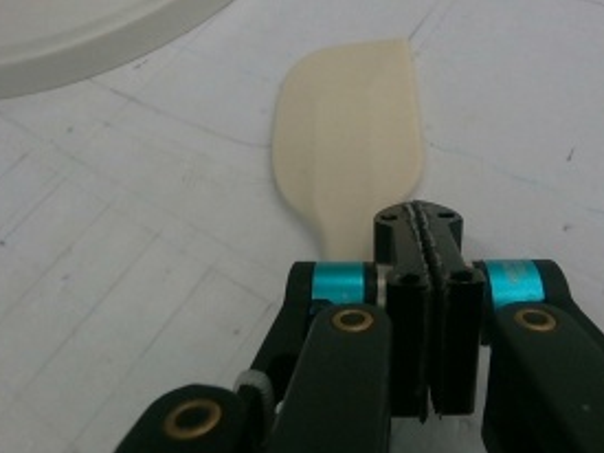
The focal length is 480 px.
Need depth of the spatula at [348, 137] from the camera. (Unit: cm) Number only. 13.4
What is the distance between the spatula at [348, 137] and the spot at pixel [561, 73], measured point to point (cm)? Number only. 6.4
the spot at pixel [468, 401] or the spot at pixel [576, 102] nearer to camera spot at pixel [468, 401]
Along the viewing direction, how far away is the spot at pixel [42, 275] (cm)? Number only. 13.4
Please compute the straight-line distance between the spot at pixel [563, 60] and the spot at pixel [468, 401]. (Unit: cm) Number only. 10.7
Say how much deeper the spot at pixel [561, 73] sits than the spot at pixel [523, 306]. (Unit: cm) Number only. 6.0
